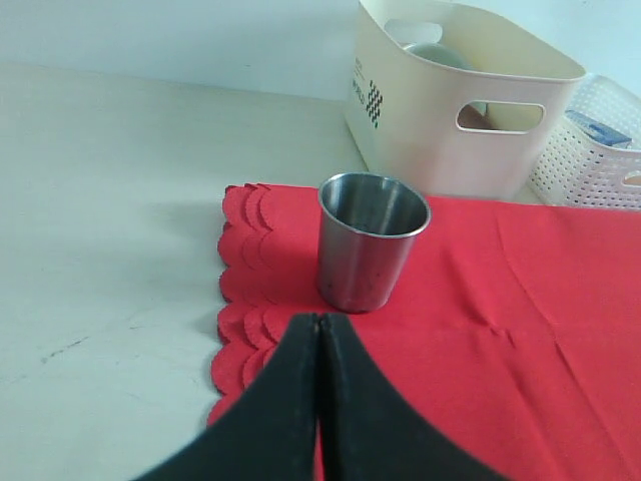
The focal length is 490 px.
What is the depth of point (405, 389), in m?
0.313
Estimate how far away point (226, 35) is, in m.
0.604
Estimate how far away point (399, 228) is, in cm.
35.0
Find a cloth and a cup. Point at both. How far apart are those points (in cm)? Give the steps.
Cloth: pixel (270, 266), depth ≈ 37.8 cm
Cup: pixel (371, 241), depth ≈ 29.8 cm
Difference in the image plane ≈ 7.2 cm
Depth difference = 37.8 - 29.8 = 8.0 cm
Distance = √(difference in the image plane² + depth difference²) = √(7.2² + 8.0²) = 10.8 cm
